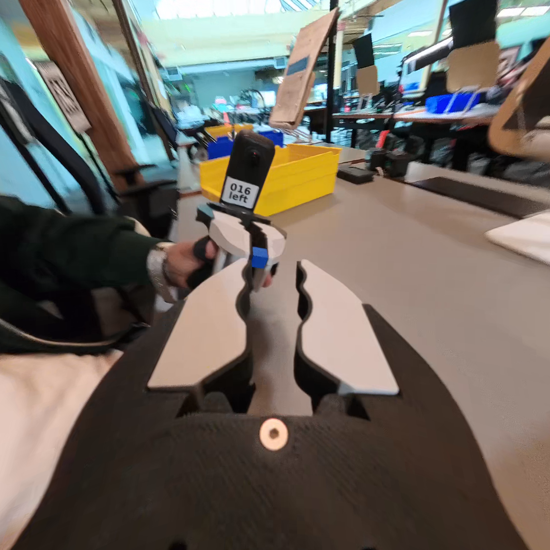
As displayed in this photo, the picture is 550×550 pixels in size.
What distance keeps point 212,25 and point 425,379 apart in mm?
7337

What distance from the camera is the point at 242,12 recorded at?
4.877 metres

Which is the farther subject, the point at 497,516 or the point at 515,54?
the point at 515,54

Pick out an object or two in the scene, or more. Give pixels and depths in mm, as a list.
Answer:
- block (259,257): 159 mm
- yellow bin (300,175): 512 mm

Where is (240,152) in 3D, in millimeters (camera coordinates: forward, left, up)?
(248, 37, 132)

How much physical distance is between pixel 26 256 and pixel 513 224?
724 mm

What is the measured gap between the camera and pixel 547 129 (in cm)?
27.4

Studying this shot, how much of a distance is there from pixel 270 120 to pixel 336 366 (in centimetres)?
149.3

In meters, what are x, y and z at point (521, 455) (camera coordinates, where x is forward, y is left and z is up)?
(0.155, -0.166, -0.122)

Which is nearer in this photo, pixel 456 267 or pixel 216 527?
pixel 216 527

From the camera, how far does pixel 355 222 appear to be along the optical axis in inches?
18.07

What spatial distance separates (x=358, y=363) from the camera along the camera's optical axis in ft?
0.232

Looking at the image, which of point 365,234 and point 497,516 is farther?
point 365,234

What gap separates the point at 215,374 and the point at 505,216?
0.572 m

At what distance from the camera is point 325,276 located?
11.3 centimetres

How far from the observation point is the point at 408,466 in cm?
4.6

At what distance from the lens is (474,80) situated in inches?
58.24

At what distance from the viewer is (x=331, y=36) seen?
1.272 metres
